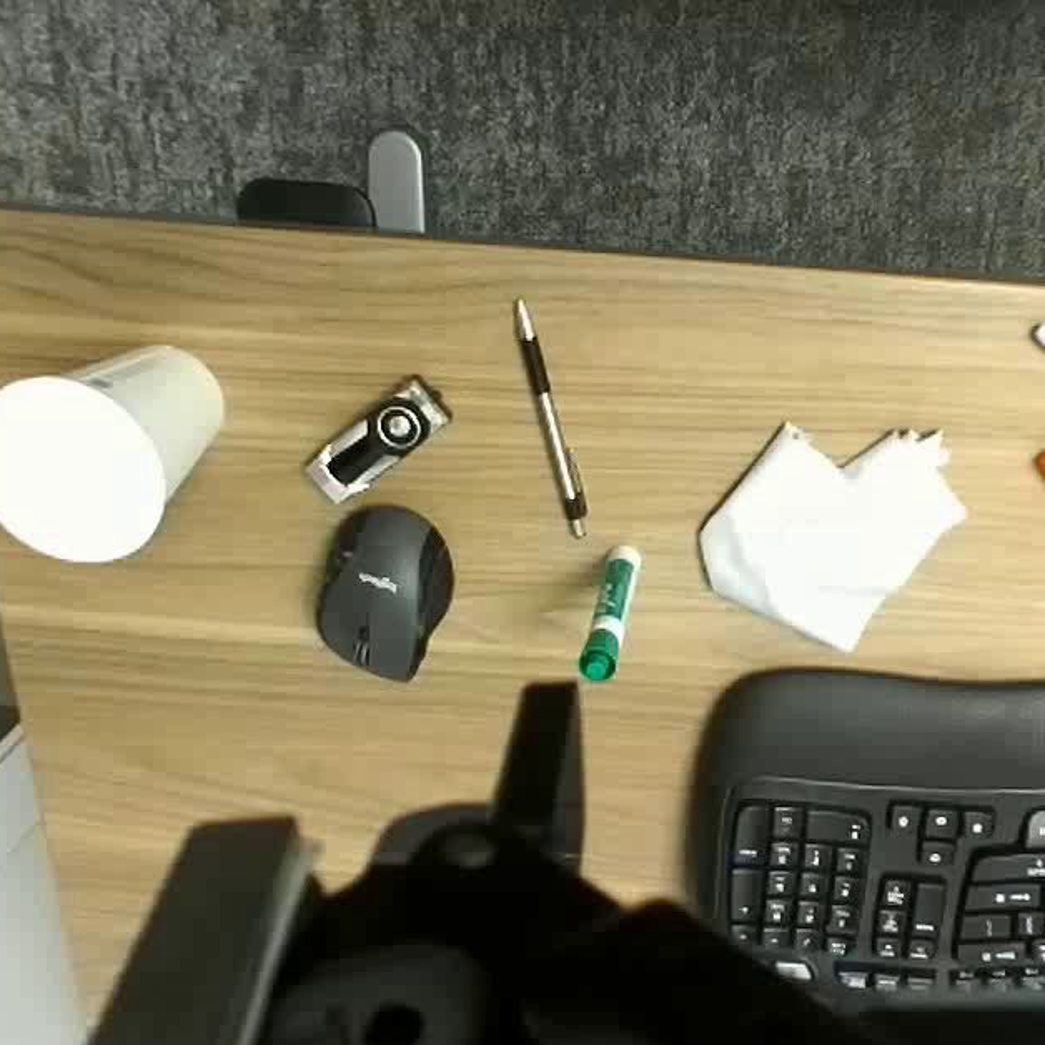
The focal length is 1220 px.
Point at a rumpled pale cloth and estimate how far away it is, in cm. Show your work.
Pixel: (822, 543)
Opposite edges: (757, 614), (907, 431)
Size in pixels = √((907 − 757)² + (614 − 431)²) = 237 px
Real size ≈ 12.9 cm
Distance from the camera = focal length × real size ÷ size in pixels = 1220 × 12.9 ÷ 237 = 66.4 cm
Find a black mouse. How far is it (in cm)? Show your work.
Pixel: (385, 589)
Opposite edges: (346, 660), (418, 514)
Size in pixels = √((418 − 346)² + (660 − 514)²) = 163 px
Real size ≈ 9.0 cm
Distance from the camera = focal length × real size ÷ size in pixels = 1220 × 9.0 ÷ 163 = 67.4 cm
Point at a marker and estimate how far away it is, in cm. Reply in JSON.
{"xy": [613, 613], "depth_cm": 62.5}
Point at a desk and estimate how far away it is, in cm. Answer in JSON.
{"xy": [302, 310], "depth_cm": 62.2}
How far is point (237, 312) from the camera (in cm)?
62.3
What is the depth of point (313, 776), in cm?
76.1
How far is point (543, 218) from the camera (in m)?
1.354
